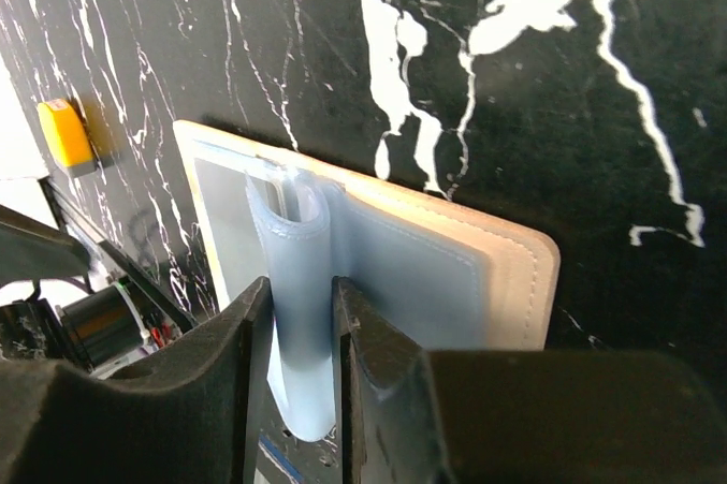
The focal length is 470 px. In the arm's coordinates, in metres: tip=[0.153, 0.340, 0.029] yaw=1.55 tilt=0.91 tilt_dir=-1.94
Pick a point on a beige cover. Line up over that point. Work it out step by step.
Beige cover: at (521, 252)
Where the gripper would land: (334, 267)
Gap right in the image ≈ 0.060 m
Gap up in the image ≈ 0.041 m
Image right, in the arm's axes = (cos(yaw), sin(yaw)) = (cos(1.55), sin(1.55)) = (0.021, 1.000)
Image up, in the arm's axes = (-sin(yaw), cos(yaw)) = (-1.000, 0.021)
Move = gap right × image right + gap up × image up = 0.060 × (0.021, 1.000) + 0.041 × (-1.000, 0.021) = (-0.040, 0.061) m
New position = tip + move = (0.153, 0.340) + (-0.040, 0.061) = (0.113, 0.401) m
Distance to move = √((-0.040)² + 0.061²) = 0.073 m
Lined up before the move (within 0.02 m)? 0.073 ≥ 0.02, so no
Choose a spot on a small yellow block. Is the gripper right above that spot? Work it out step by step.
Small yellow block: at (62, 125)
Where the gripper would land: (334, 267)
Gap right in the image ≈ -0.275 m
Gap up in the image ≈ -0.028 m (measured in the arm's xy plane; from this camera angle, the point appears above the landing spot)
Image right, in the arm's axes = (cos(yaw), sin(yaw)) = (cos(1.55), sin(1.55)) = (0.021, 1.000)
Image up, in the arm's axes = (-sin(yaw), cos(yaw)) = (-1.000, 0.021)
Move = gap right × image right + gap up × image up = -0.275 × (0.021, 1.000) + (-0.028) × (-1.000, 0.021) = (0.022, -0.276) m
New position = tip + move = (0.153, 0.340) + (0.022, -0.276) = (0.175, 0.064) m
Distance to move = √(0.022² + (-0.276)²) = 0.277 m
Lined up (within 0.02 m)? 0.277 ≥ 0.02, so no
